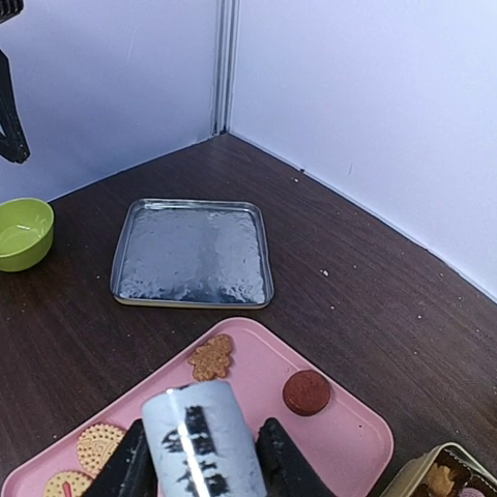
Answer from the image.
Input: how should the end effector move to reach the pink tray at <346, 440>, relative to itself
Roughly is fine. Say it as you would aloud.
Output: thirteen centimetres right; nineteen centimetres down; eleven centimetres forward
Input: Which is closest to the gripper fingers — the tan cookie at <210, 361> or the silver tray at <187, 253>?
Output: the tan cookie
